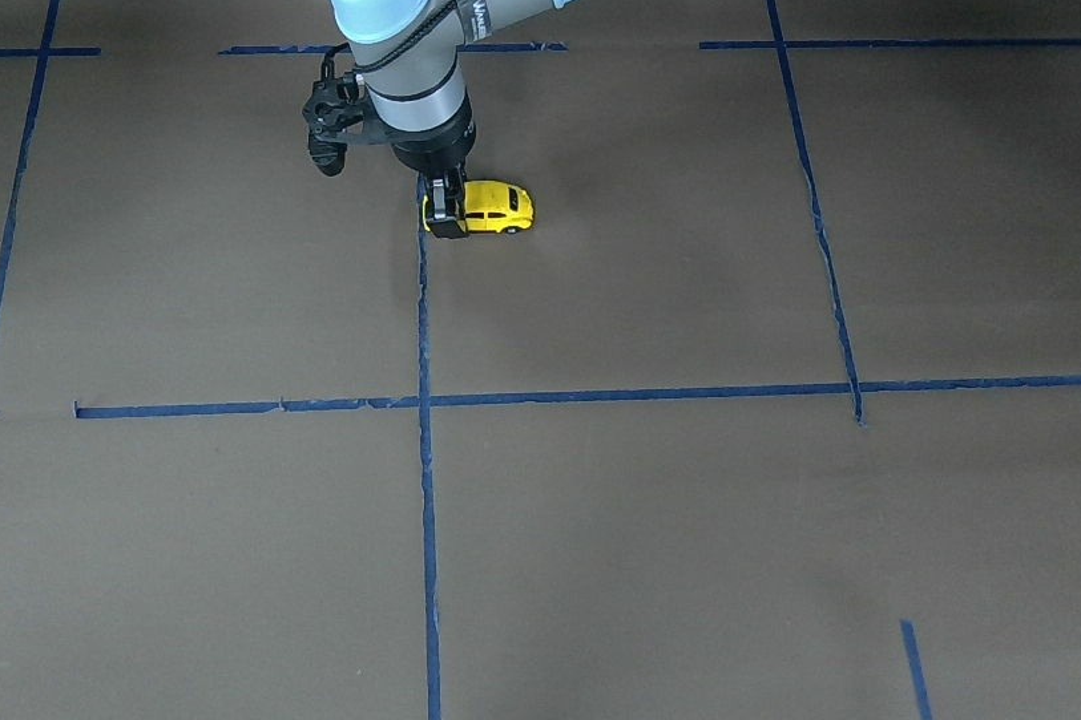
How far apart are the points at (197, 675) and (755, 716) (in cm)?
44.8
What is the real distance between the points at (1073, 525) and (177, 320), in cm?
82.8
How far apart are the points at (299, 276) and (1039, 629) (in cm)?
72.1
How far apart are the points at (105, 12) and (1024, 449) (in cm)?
102.5
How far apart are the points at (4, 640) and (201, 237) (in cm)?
38.3
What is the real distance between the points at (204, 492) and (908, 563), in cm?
60.9
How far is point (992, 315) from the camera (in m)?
0.892
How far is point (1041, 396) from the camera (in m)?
0.862
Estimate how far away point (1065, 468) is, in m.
0.832
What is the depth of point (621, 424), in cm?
83.2
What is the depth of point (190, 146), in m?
0.931
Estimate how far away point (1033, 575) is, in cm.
79.2
